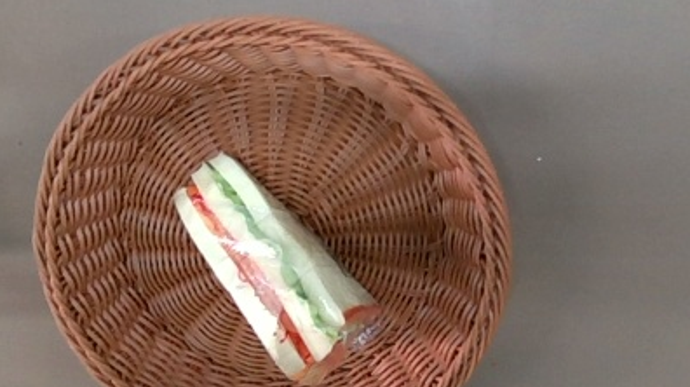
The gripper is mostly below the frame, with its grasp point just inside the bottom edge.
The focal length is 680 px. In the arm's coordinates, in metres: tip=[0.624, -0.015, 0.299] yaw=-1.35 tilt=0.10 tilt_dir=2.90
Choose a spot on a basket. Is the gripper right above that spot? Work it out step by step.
Basket: at (337, 124)
Where the gripper would land: (361, 130)
Error right in the image ~ -0.015 m
Error up in the image ~ 0.004 m
Image right, in the arm's axes = (cos(yaw), sin(yaw)) = (cos(-1.35), sin(-1.35)) = (0.219, -0.976)
Image up, in the arm's axes = (-sin(yaw), cos(yaw)) = (0.976, 0.219)
Move = error right * image right + error up * image up = -0.015 * (0.219, -0.976) + 0.004 * (0.976, 0.219) = (0.001, 0.016) m
Target = tip + move = (0.624, -0.015) + (0.001, 0.016) = (0.625, 0.001) m
Length of the move = sqrt(0.001**2 + 0.016**2) = 0.016 m
Lined up (within 0.02 m)? 0.016 < 0.02, so yes
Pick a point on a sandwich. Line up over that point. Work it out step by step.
Sandwich: at (311, 314)
Where the gripper would land: (361, 130)
Error right in the image ~ -0.023 m
Error up in the image ~ -0.077 m
Image right, in the arm's axes = (cos(yaw), sin(yaw)) = (cos(-1.35), sin(-1.35)) = (0.219, -0.976)
Image up, in the arm's axes = (-sin(yaw), cos(yaw)) = (0.976, 0.219)
Move = error right * image right + error up * image up = -0.023 * (0.219, -0.976) + (-0.077) * (0.976, 0.219) = (-0.080, 0.006) m
Target = tip + move = (0.624, -0.015) + (-0.080, 0.006) = (0.544, -0.009) m
Length of the move = sqrt((-0.080)**2 + 0.006**2) = 0.080 m
Lined up before moving (within 0.02 m)? 0.080 >= 0.02, so no
